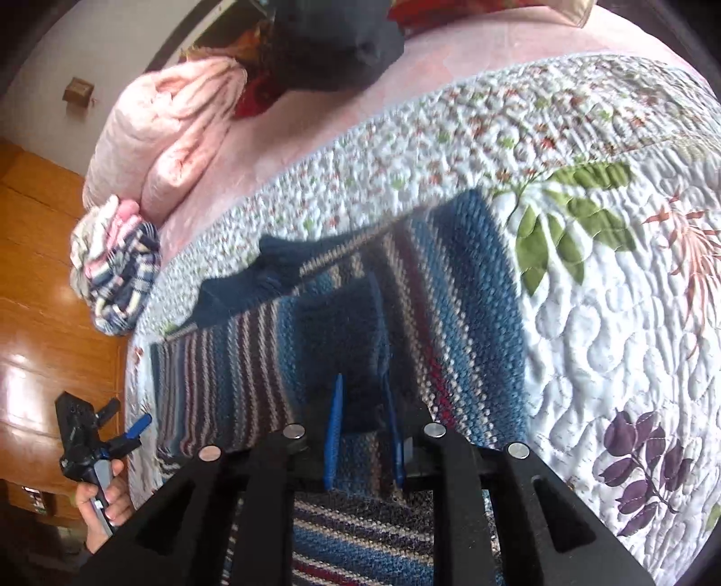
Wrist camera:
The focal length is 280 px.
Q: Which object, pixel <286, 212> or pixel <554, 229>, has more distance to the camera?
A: pixel <286, 212>
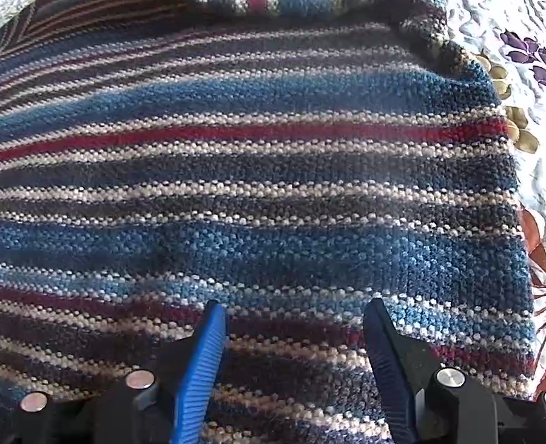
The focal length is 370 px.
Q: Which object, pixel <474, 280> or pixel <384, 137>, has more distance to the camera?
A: pixel <384, 137>
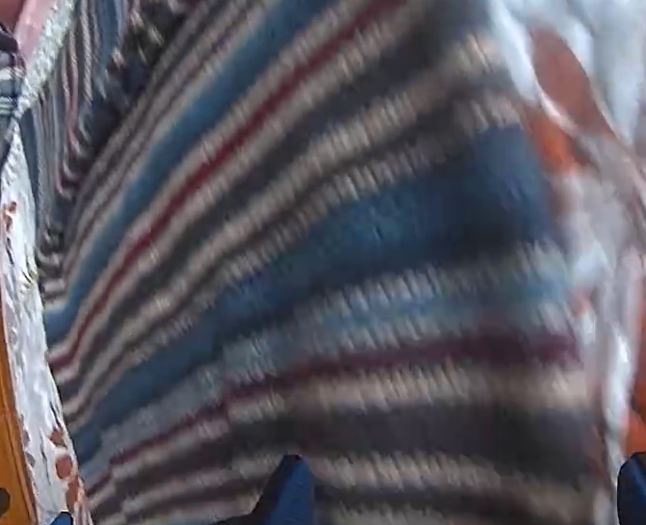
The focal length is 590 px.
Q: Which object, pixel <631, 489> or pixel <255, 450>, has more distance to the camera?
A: pixel <255, 450>
